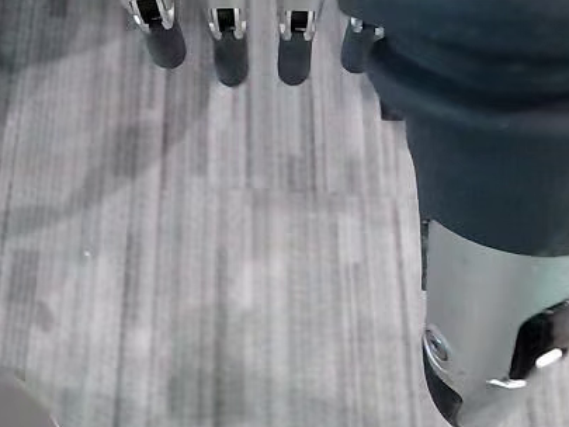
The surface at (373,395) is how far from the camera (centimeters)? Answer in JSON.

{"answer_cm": 58.6}

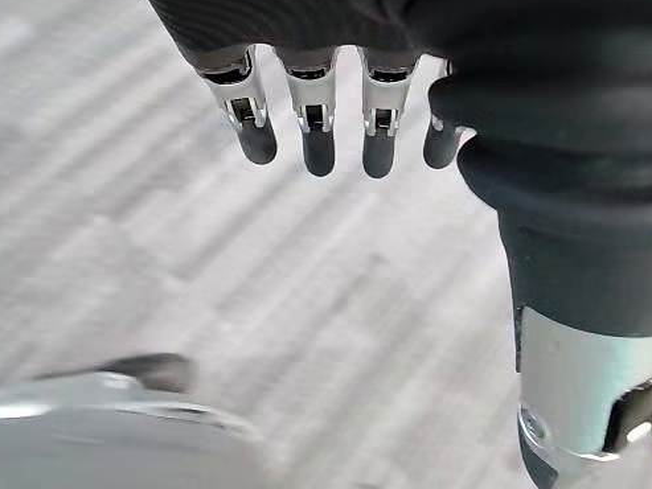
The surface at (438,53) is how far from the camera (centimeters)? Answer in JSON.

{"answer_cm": 6.6}

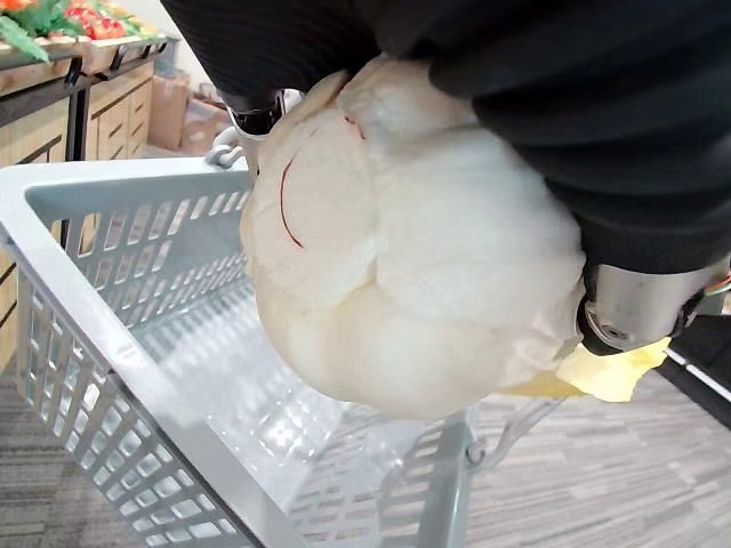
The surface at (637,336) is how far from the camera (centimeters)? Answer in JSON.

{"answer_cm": 6.8}

